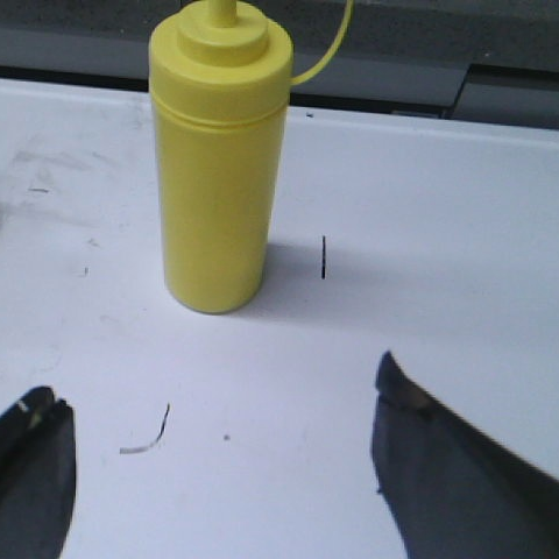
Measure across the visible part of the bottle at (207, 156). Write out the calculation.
True size: about 5.8 cm
Opposite edges: (156, 156), (278, 156)
Size in the image = 278 - 156 = 122 px
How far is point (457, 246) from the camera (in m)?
0.390
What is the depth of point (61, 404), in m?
0.107
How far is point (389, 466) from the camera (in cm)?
10.5
